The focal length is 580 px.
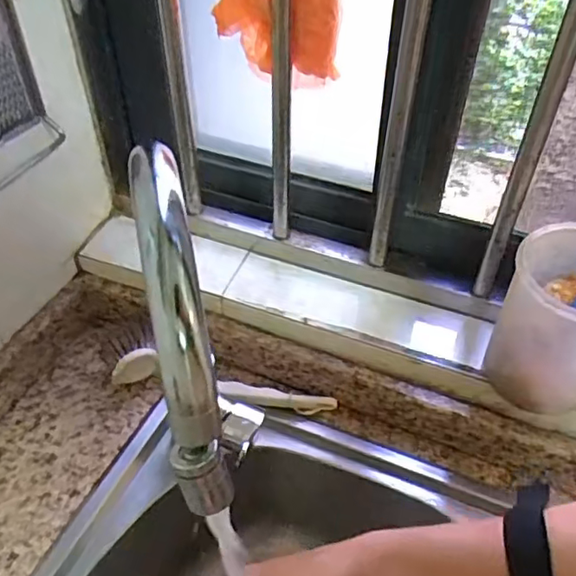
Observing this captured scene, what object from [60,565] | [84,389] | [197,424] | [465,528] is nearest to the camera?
[197,424]

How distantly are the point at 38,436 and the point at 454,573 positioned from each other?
1.281 ft

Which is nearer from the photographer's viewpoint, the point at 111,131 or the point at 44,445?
the point at 44,445

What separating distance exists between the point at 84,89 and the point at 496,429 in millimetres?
493

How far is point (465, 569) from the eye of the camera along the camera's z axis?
32.5 cm

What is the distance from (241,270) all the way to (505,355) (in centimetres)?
26.6

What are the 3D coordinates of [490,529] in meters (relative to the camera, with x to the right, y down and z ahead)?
(0.119, 0.142, 0.331)

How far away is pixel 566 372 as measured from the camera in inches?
16.78

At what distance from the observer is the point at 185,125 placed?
573 millimetres

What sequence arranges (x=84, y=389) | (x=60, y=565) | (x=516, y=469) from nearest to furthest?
(x=60, y=565) < (x=516, y=469) < (x=84, y=389)

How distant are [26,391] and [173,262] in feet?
1.31

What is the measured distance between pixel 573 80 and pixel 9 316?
0.51 m

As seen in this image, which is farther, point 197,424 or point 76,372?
point 76,372

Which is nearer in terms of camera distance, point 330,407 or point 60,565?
point 60,565

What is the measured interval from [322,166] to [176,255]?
381 millimetres

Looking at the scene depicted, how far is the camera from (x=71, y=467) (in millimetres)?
517

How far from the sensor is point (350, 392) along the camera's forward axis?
1.795 ft

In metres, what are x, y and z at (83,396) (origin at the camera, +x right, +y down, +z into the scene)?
(-0.202, 0.108, 0.574)

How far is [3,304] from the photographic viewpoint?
532 mm

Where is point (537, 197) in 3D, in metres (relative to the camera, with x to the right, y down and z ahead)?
(0.213, -0.076, 0.499)

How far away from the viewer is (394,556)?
1.115 ft

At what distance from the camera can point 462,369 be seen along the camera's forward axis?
50.9cm

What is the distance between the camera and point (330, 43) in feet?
1.54
